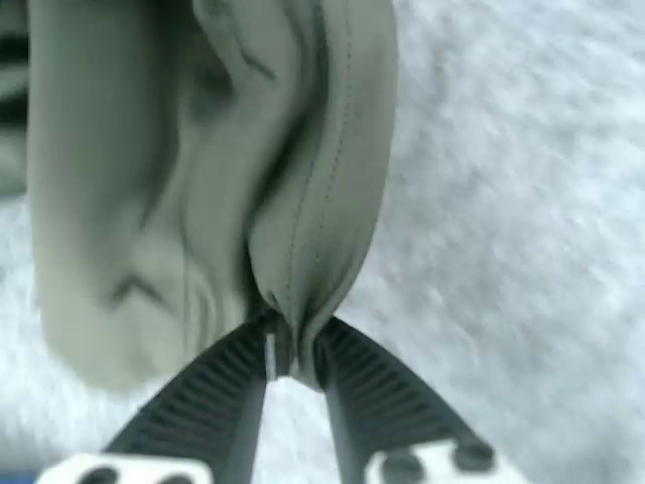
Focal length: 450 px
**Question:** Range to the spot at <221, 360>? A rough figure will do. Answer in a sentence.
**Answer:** The depth is 11 cm.

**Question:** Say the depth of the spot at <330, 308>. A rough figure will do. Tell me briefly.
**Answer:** Depth: 13 cm.

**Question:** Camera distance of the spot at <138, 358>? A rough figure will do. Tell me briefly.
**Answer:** Depth: 17 cm.

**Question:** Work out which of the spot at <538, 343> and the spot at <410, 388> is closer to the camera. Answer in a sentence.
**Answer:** That's the spot at <410, 388>.

